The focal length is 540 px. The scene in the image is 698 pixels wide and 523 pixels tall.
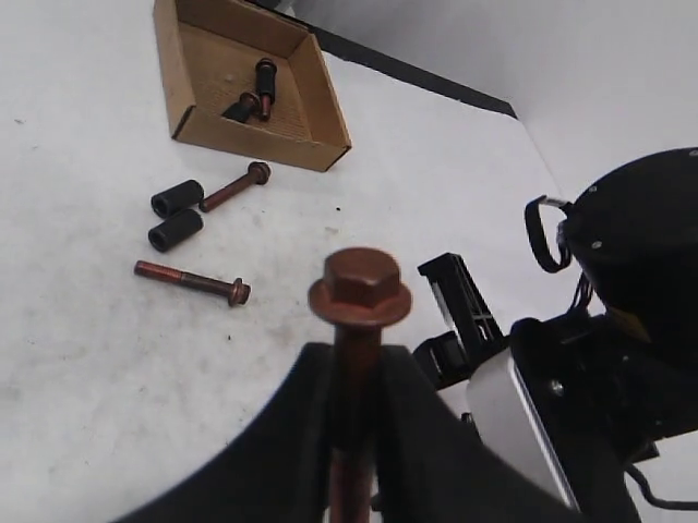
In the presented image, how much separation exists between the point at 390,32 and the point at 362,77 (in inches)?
21.95

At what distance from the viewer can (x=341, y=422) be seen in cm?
10.9

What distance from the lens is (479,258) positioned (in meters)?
0.60

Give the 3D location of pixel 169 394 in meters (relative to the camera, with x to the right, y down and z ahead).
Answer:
(-0.104, 0.091, 0.313)

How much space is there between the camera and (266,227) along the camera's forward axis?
1.414 feet

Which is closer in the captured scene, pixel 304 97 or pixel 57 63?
pixel 57 63

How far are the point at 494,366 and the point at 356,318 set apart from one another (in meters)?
0.09

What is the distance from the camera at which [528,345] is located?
0.17 metres

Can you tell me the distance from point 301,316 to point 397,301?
0.31 m

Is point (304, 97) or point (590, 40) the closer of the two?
point (304, 97)

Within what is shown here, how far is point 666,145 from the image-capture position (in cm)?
71.8

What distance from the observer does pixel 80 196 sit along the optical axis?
1.143ft

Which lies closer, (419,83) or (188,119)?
(188,119)

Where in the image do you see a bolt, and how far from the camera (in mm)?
[358,289], 98 mm

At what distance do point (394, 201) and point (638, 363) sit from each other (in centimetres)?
37.1

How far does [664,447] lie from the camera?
2.008 feet

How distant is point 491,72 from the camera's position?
0.96 meters

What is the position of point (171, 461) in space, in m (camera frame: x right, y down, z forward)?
(-0.097, 0.121, 0.295)
